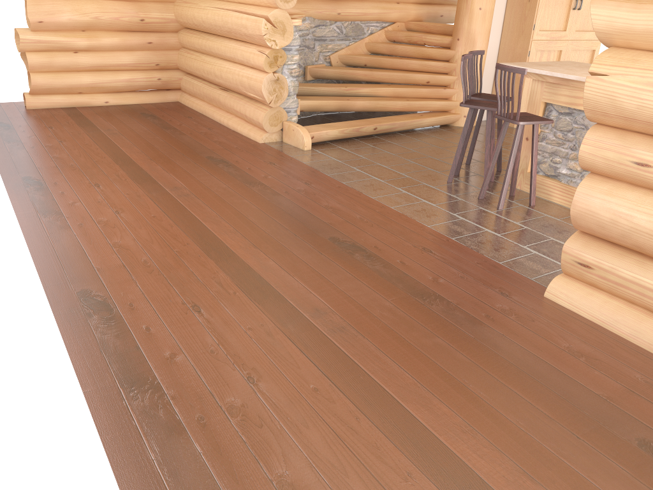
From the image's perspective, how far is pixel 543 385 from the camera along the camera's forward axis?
9.87 ft

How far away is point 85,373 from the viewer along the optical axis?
291cm

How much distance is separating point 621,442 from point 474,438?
2.28ft

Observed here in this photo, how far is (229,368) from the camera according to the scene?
9.87 feet

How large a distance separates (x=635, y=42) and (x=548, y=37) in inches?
234

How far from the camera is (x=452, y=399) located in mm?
2866

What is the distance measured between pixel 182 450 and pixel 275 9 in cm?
565

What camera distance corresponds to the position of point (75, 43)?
27.8 feet

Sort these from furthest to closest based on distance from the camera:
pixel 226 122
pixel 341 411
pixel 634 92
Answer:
pixel 226 122, pixel 634 92, pixel 341 411

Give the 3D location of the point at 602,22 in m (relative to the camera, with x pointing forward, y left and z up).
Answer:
(3.40, -1.66, 1.34)

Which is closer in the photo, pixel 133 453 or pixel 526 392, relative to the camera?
pixel 133 453

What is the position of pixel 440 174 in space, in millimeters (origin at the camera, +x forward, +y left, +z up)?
(6468, -1309, 806)

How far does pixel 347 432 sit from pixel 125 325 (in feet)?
4.98

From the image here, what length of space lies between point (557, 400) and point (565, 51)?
7682 millimetres

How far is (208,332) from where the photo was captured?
3.31 metres

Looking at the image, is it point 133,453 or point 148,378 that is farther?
point 148,378

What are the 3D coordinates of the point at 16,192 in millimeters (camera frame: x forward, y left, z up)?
(5266, 2883, 490)

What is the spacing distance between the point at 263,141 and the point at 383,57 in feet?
9.10

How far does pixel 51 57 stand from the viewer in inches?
331

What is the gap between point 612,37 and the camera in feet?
11.2

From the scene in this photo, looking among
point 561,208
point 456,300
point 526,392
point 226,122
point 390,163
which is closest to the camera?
point 526,392

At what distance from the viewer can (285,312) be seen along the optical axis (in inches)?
140

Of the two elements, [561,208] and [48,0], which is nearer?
[561,208]
